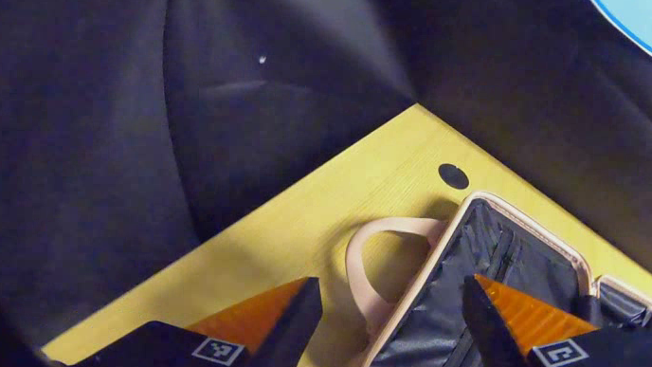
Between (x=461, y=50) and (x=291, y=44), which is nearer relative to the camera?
(x=461, y=50)

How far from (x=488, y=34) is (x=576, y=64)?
12.9cm

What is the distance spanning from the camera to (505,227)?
31.0cm

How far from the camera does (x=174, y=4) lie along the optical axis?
0.346 metres

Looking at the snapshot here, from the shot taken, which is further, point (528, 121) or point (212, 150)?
point (212, 150)

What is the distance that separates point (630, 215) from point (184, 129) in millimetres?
802

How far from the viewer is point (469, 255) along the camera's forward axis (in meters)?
0.279

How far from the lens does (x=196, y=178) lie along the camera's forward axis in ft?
1.633

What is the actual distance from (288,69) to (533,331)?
20.10 inches

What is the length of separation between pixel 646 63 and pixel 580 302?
1.151 feet

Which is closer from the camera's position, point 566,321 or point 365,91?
point 566,321

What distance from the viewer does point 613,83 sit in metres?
0.231

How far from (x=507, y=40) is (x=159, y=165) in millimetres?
573

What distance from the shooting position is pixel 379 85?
0.500 m

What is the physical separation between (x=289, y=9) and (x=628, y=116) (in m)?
0.532

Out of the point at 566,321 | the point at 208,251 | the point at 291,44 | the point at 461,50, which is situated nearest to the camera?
the point at 566,321

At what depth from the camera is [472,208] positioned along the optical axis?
0.309 metres

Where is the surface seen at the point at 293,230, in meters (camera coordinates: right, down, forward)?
(-0.034, 0.054, 0.304)

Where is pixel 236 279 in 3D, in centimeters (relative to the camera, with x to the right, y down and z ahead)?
(-8.4, 9.8, 25.5)

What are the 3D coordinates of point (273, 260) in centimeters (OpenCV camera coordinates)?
(-5.2, 8.2, 27.7)

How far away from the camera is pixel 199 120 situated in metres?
0.476

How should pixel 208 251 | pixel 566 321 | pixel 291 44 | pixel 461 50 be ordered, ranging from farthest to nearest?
pixel 291 44
pixel 461 50
pixel 208 251
pixel 566 321

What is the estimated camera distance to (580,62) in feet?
0.812
